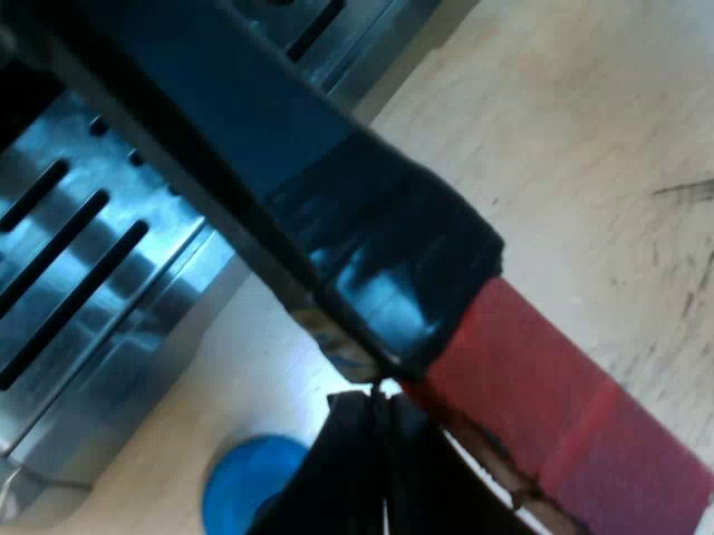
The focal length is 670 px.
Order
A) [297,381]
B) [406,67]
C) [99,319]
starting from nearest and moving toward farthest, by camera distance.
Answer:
[99,319]
[297,381]
[406,67]

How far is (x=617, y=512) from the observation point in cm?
9.6

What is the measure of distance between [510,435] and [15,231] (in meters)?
0.18

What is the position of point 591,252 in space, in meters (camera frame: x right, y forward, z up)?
(0.110, 0.331, 0.016)

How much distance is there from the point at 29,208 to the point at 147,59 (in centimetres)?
14.8

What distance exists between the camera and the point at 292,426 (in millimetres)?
279

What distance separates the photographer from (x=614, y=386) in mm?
100

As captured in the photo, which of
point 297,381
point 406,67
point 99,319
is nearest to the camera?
point 99,319

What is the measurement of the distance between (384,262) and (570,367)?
0.03 m

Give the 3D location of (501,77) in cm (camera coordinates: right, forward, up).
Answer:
(6.7, 33.8, 10.3)

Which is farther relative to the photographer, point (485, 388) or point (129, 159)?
point (129, 159)

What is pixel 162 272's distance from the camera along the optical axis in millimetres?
224

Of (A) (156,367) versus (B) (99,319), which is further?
(A) (156,367)

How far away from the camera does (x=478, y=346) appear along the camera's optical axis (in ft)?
0.31

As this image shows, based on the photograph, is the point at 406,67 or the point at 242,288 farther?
the point at 406,67

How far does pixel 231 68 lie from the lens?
9.8 centimetres

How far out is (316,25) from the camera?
257 mm

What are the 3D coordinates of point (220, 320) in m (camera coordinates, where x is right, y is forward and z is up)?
(-0.060, 0.280, -0.015)

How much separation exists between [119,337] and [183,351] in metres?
0.05

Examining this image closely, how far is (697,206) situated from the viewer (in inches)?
13.86

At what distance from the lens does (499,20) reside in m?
0.34

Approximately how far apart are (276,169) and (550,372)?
4.9 centimetres

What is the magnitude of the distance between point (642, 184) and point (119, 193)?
25.3 cm
